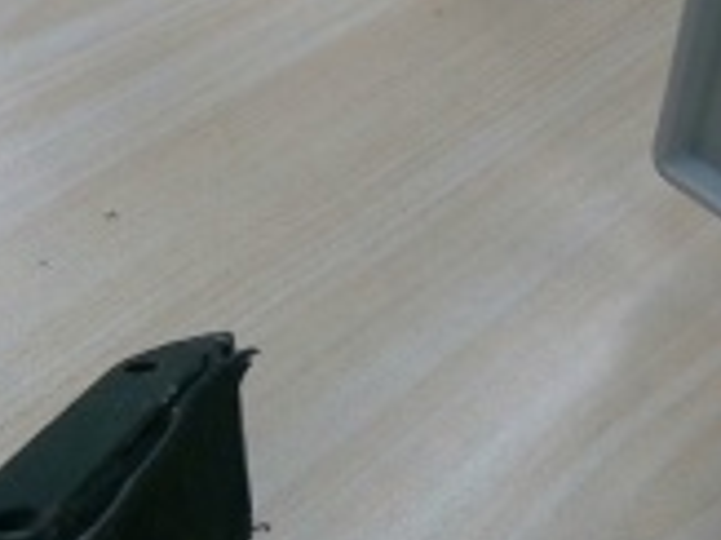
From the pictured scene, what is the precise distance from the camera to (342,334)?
0.173 metres

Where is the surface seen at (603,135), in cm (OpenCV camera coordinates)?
(5.1, -2.8, 19.7)

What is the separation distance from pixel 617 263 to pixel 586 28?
0.070 meters

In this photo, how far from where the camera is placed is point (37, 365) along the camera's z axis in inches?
6.97

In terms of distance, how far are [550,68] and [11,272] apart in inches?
4.60

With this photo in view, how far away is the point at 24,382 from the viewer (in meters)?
0.175

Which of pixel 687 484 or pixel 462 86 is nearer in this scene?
pixel 687 484

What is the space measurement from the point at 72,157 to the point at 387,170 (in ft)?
0.211

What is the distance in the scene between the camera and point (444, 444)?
0.156 metres

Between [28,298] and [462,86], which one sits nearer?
[28,298]

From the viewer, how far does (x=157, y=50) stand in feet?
0.748

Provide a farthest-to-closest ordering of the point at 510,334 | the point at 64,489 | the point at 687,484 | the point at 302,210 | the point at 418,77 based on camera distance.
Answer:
1. the point at 418,77
2. the point at 302,210
3. the point at 510,334
4. the point at 687,484
5. the point at 64,489

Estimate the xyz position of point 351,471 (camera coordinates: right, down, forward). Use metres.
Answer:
(-0.001, 0.032, 0.155)

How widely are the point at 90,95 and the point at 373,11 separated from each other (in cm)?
6.5

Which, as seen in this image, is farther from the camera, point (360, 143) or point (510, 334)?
point (360, 143)

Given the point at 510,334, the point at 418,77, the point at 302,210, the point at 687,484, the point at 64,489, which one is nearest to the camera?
the point at 64,489

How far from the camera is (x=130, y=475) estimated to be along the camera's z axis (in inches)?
3.04

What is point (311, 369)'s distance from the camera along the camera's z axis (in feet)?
0.554

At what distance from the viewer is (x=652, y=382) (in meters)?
0.158

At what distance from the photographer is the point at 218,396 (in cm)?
9.4

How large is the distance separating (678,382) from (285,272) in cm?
7.5

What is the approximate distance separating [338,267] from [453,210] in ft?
0.083

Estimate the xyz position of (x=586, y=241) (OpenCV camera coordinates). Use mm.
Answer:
(43, -6, 179)
